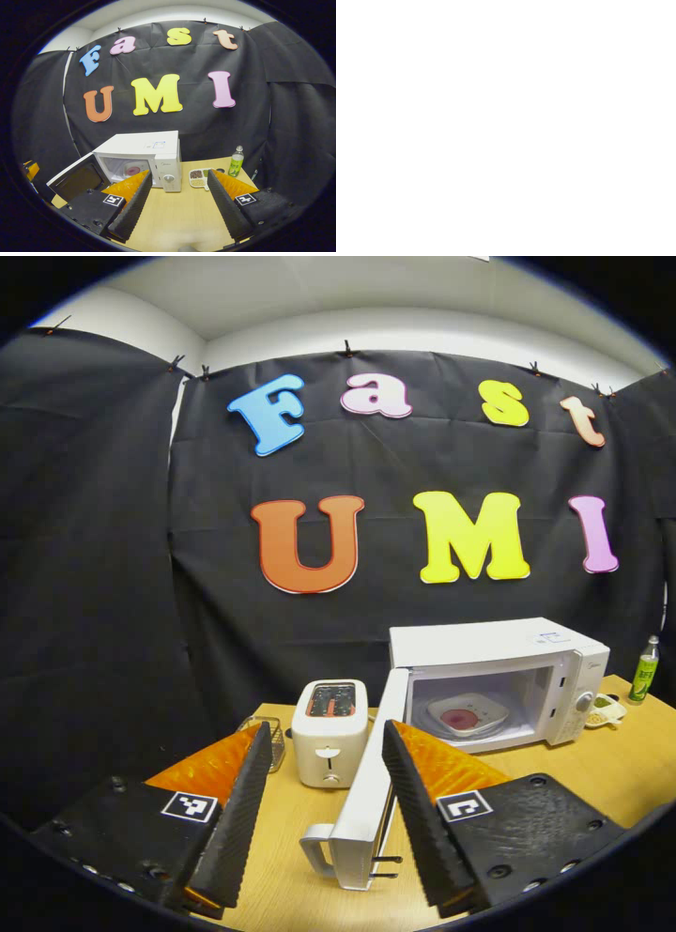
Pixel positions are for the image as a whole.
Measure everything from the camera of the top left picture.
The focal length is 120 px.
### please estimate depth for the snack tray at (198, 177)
Approx. 532 millimetres

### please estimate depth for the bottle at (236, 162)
Approx. 438 millimetres

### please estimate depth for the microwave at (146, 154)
Approx. 422 millimetres

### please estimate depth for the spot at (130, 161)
Approx. 686 millimetres

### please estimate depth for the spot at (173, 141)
Approx. 524 millimetres

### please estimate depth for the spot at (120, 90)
Approx. 740 millimetres

